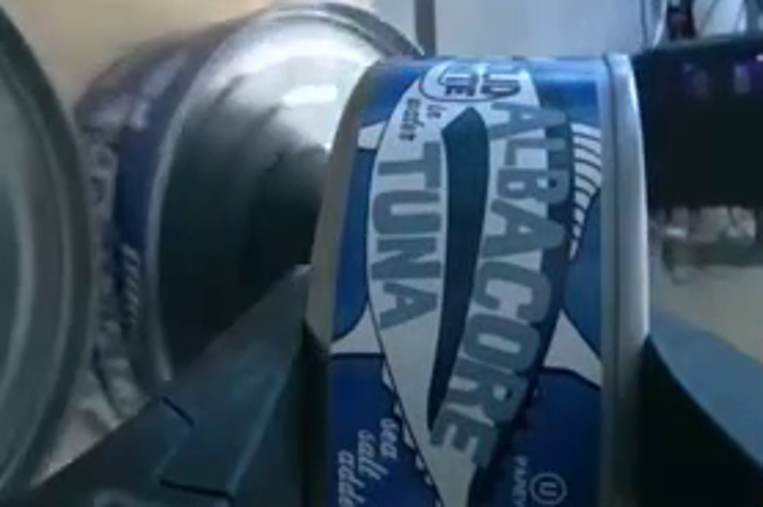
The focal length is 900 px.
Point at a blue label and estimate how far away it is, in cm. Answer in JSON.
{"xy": [464, 367], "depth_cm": 8.4}
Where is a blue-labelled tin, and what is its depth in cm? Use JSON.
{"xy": [207, 114], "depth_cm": 13.0}
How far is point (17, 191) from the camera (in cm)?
10.6
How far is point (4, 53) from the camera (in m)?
0.104
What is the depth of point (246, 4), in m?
0.181
